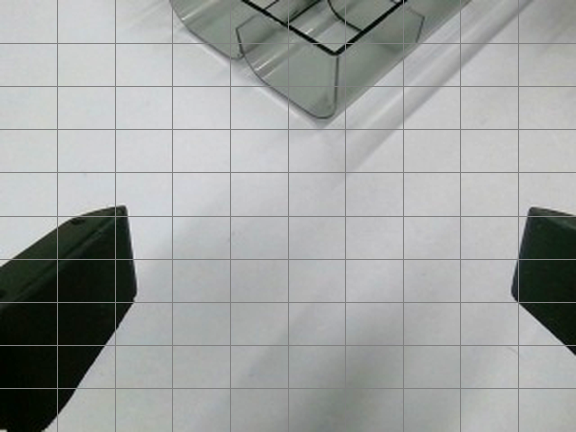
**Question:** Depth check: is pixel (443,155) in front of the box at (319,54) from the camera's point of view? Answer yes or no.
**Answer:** no

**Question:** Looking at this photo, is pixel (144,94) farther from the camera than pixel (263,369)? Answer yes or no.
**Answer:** yes

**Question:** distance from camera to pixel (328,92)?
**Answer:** 16.2 centimetres

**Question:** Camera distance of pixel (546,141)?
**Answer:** 17.2 centimetres

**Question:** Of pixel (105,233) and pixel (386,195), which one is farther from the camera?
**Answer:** pixel (386,195)

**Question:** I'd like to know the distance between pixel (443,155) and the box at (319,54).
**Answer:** 7.2 centimetres

